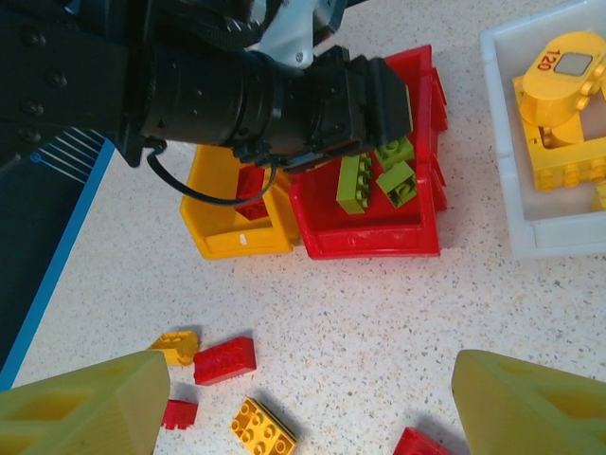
Q1. What's farther from the viewpoint: the yellow bin at <236, 242> or the white bin at <530, 245>?
A1. The yellow bin

Q2. Looking at this photo, what's the depth of the surface at <218, 283>? Round it.
A2. Roughly 44 centimetres

Q3. Checking: how far is the surface at <587, 148> from my camera right now? Round it.
A3. Roughly 26 centimetres

Q4. Estimate the distance that separates the white bin at <530, 245> and the yellow bin at <236, 242>. Round it.
A4. Roughly 27 centimetres

Q5. Depth difference? the surface at <422, 300> vs. the surface at <155, 142>. Round it.
A5. Roughly 13 centimetres

Q6. From the viewpoint of this shot, is the surface at <419, 417> under 47 centimetres away? Yes or no?
A6. Yes

